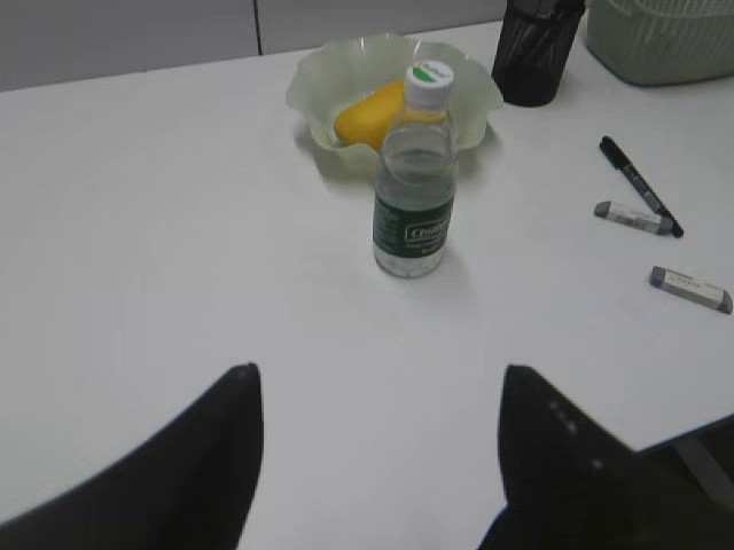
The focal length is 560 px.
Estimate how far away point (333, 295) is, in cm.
44.8
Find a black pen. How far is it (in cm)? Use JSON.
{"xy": [617, 159], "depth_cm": 57.1}
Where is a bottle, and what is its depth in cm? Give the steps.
Position in the image: (416, 186)
Endpoints: (379, 166), (453, 171)
Apparent span = sqrt((453 - 379)^2 + (171 - 166)^2) = 74 px
True span ≈ 5.2 cm
Depth = focal length * true span / apparent span = 560 * 5.2 / 74 = 39.4 cm
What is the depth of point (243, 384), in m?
0.106
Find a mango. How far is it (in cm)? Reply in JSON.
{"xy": [362, 123], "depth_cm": 53.6}
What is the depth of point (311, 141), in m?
0.583
